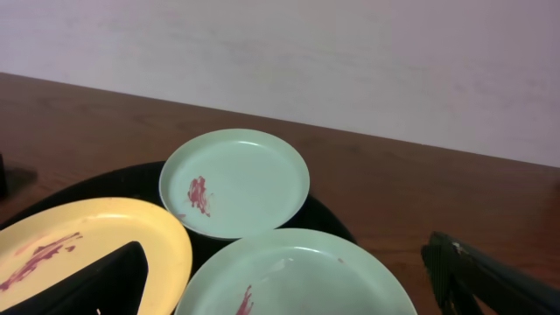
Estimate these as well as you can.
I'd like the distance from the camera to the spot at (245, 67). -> 567 millimeters.
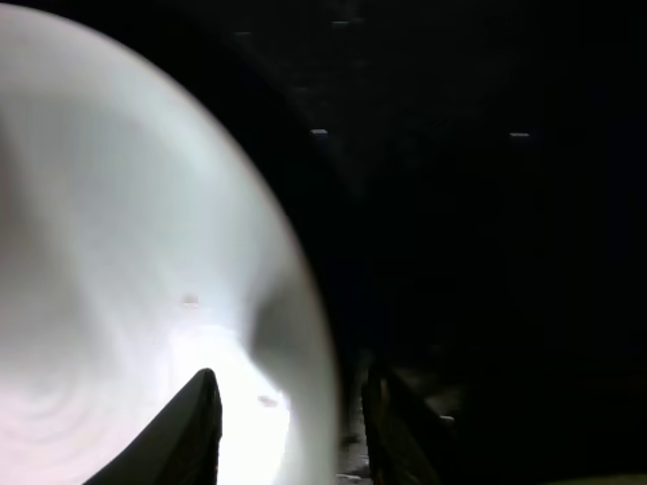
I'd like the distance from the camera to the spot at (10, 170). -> 111 millimeters.
